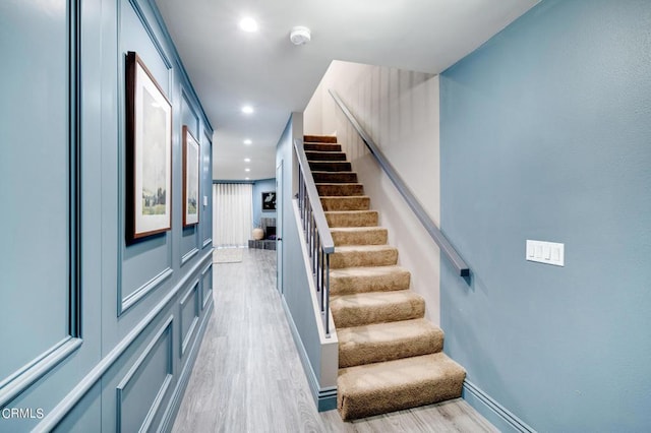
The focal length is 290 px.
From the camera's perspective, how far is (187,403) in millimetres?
2002

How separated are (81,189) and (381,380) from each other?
195 centimetres

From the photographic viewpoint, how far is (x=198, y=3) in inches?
58.1

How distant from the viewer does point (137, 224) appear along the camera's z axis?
1.23m

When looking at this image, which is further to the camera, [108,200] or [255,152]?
[255,152]

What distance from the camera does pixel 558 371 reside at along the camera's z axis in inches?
56.9

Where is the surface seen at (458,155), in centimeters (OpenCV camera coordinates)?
(97, -45, 209)

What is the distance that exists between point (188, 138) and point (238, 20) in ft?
3.26

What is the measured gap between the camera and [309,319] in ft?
7.40

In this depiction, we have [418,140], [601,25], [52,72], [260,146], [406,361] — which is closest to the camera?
[52,72]

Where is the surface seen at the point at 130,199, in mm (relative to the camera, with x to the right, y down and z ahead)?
(-814, -70, 1192)

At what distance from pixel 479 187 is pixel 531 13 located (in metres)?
0.98

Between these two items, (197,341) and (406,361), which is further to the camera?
(197,341)

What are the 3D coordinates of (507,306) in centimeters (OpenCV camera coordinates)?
(110, 54, 173)

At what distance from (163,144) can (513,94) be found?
6.60 feet

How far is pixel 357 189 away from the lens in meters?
3.87

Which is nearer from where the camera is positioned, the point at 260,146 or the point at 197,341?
the point at 197,341

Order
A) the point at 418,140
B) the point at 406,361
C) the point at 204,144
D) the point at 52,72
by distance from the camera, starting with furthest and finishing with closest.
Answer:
the point at 204,144, the point at 418,140, the point at 406,361, the point at 52,72

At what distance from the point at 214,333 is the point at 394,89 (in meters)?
3.28

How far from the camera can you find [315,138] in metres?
4.96

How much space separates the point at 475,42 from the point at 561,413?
2160 mm

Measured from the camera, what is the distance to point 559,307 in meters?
1.44

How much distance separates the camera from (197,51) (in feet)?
6.32
